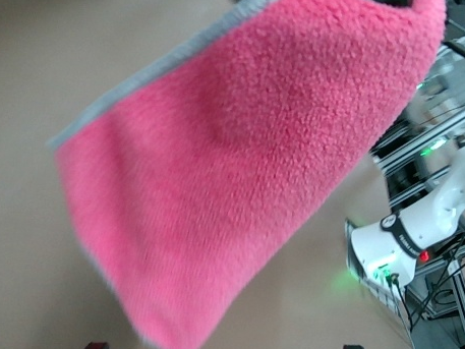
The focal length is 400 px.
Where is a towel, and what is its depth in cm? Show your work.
Pixel: (200, 163)
Edge pixels: (168, 55), (329, 192)
Apparent span = sqrt((329 - 168)^2 + (192 - 55)^2) = 211 px
Physical span: about 10.8 cm
Distance from the camera = focal length * physical span / apparent span = 400 * 10.8 / 211 = 20.5 cm
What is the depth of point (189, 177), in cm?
21.3
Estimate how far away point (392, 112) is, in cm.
18.9
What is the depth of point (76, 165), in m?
0.220
